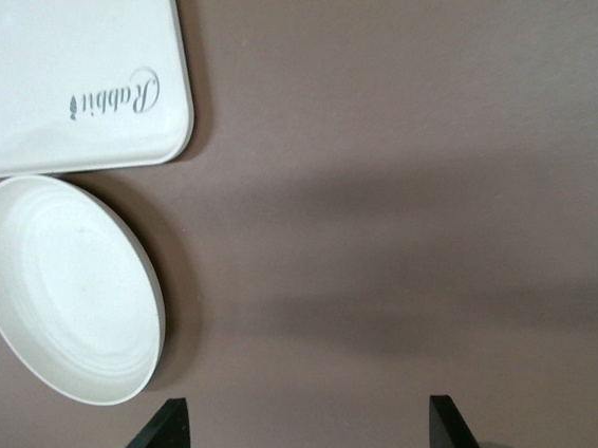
How far must the jaws travel forward to reach the level of the plate near (69,291)? [centimeters] 19.9 centimeters
How far forward until the jaws are level with the tray near (80,85)? [centimeters] 14.5 centimeters
Compute the up-down displacement of the tray near (80,85) from the gripper's pointing axis in the tool frame. [centimeters] up by 16.5 centimeters
how far to strafe and how far to raise or lower to aim at the plate near (69,291)
[centimeters] left by 22.4 centimeters and up by 0.5 centimeters
What is the lateral distance, with direction, from the gripper tips to the tray near (80,85)? [centimeters] left by 16.9 centimeters
